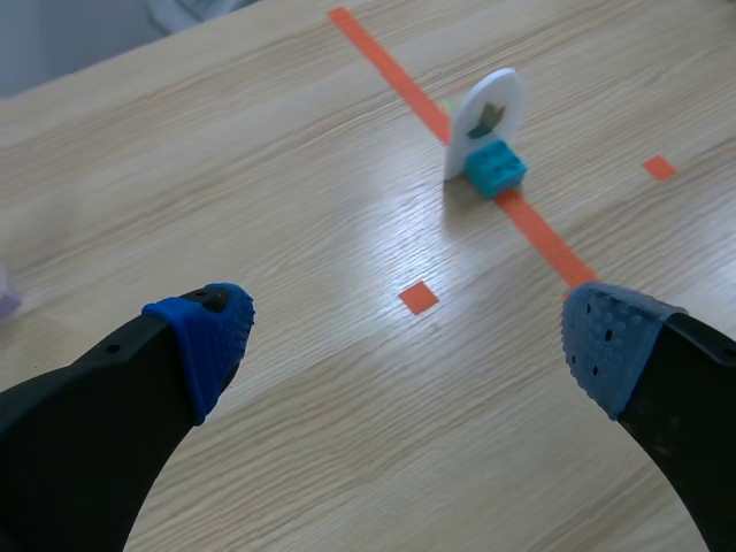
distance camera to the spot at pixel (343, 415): 27.3 cm
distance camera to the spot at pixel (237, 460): 26.5 cm
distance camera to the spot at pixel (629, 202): 33.2 cm
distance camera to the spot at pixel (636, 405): 9.3 cm
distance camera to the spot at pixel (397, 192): 35.0 cm
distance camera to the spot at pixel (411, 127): 38.1 cm
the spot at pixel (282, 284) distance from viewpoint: 31.8 cm
